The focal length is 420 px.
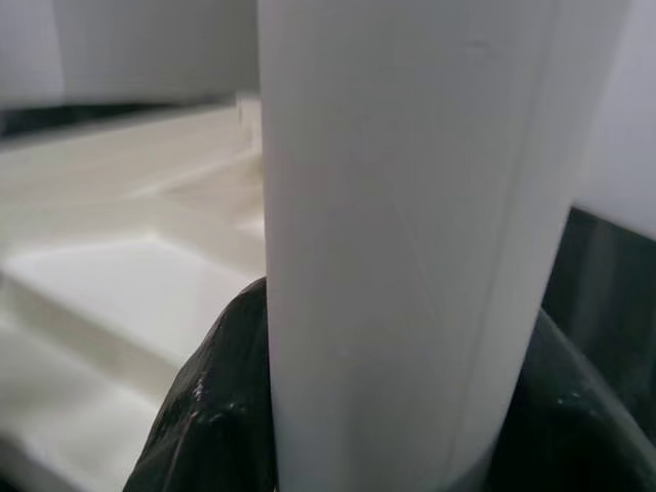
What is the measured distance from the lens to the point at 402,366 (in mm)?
53

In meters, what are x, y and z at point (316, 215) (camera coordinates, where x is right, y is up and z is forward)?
(-0.001, 0.003, 0.052)

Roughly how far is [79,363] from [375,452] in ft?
0.717

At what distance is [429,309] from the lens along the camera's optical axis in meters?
0.051

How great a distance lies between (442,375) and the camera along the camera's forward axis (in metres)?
0.053

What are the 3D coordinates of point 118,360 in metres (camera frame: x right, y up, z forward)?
(-0.116, -0.066, 0.229)

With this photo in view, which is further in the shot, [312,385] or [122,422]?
[122,422]

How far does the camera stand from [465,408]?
5.5 centimetres

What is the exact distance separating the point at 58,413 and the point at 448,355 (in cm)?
20.6

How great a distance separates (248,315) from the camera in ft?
0.219

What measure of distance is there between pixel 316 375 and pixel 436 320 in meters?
0.018

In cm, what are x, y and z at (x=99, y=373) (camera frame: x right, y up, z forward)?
(-12.0, -7.0, 21.8)

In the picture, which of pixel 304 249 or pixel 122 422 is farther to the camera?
pixel 122 422

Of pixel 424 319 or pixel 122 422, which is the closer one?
pixel 424 319

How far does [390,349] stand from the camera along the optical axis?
0.173ft

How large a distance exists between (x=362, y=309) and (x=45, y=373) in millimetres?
223

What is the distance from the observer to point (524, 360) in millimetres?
59

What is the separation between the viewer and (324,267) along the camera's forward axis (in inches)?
2.06

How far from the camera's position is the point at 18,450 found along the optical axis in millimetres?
172
